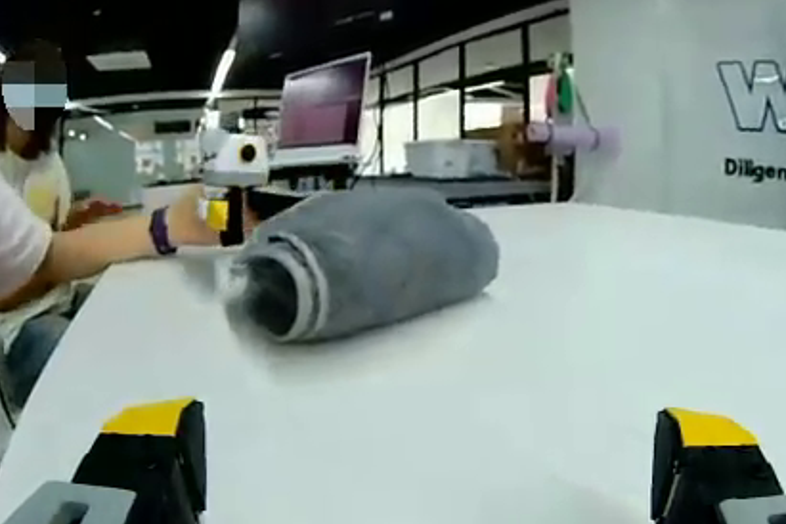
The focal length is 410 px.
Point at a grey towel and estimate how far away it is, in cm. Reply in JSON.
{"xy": [356, 261], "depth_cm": 24.6}
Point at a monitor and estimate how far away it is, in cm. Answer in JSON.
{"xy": [324, 98], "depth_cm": 96.2}
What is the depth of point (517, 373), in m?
0.21
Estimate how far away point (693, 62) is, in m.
2.07
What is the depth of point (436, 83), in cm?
519.4
